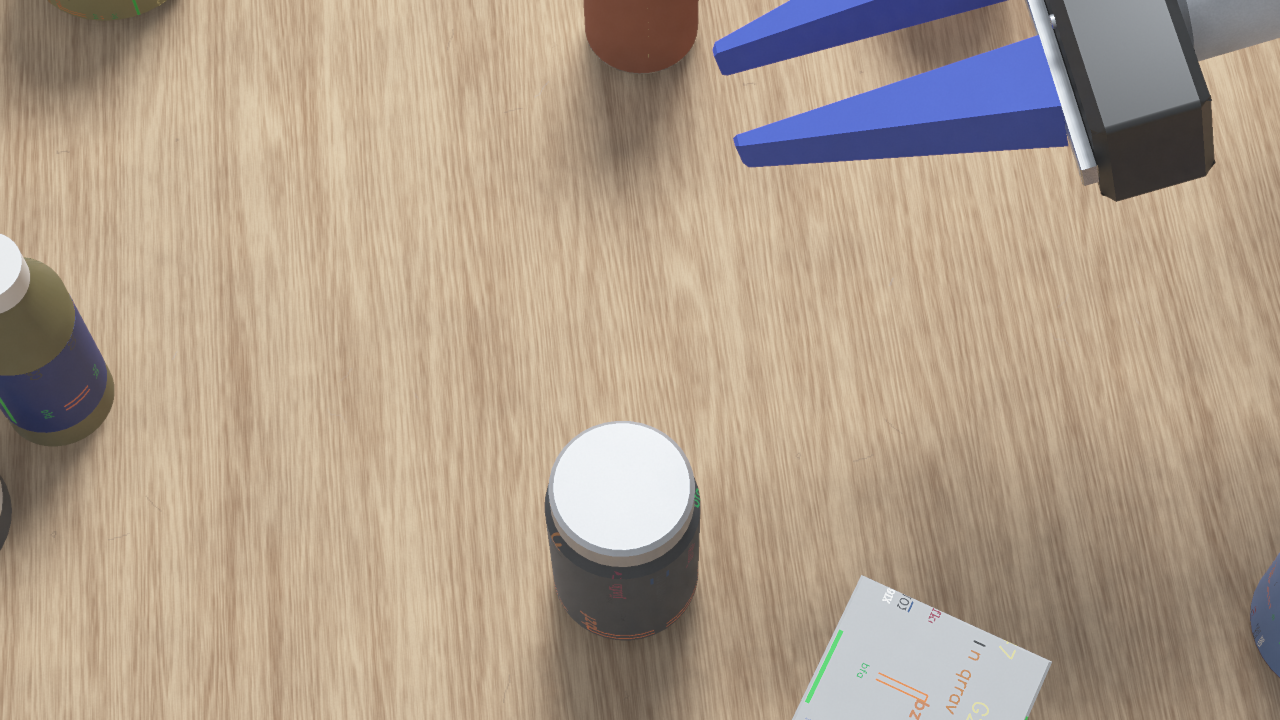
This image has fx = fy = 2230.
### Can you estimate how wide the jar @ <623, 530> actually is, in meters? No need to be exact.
0.06 meters

